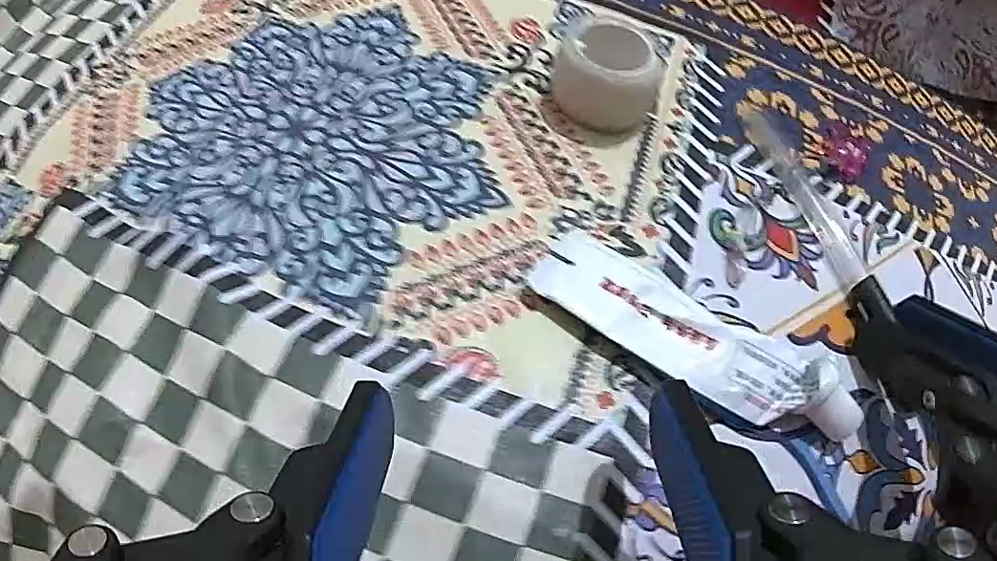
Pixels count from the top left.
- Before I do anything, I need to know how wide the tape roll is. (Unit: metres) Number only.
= 0.035
